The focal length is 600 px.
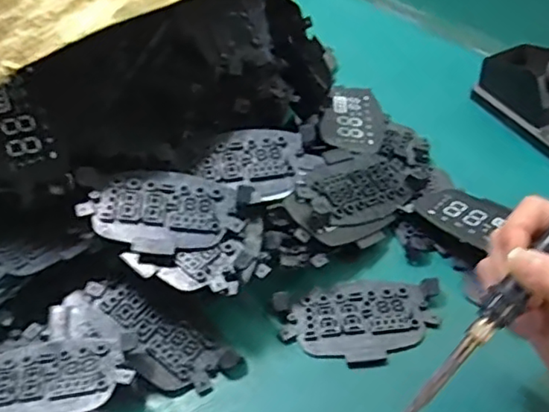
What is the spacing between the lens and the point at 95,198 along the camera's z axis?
1.432 feet

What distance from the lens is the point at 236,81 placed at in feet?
1.66

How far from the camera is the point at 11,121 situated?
1.506ft

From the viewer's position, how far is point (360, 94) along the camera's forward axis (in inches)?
23.68

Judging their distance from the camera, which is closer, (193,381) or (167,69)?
(193,381)

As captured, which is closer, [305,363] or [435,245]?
[305,363]

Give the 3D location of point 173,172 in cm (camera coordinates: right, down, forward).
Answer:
(-7.5, -2.4, 45.3)

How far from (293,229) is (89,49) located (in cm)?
21.2

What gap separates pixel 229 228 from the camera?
428 millimetres

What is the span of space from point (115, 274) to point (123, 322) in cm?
4.1

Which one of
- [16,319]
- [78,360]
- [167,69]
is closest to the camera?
[78,360]

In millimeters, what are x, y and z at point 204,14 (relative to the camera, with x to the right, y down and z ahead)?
(-57, -157, 510)

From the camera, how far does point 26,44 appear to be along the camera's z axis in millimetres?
406

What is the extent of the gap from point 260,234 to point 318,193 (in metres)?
0.06

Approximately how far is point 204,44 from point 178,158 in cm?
10.1

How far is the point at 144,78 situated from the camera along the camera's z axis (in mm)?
495

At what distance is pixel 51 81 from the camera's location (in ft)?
1.54

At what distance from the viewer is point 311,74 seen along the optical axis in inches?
22.10

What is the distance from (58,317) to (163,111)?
0.582ft

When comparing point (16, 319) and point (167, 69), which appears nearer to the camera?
point (16, 319)

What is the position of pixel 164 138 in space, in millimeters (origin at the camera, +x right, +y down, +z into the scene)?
(-86, -52, 484)

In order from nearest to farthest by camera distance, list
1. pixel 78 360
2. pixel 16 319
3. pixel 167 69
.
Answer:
pixel 78 360
pixel 16 319
pixel 167 69

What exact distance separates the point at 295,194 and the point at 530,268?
0.21 meters
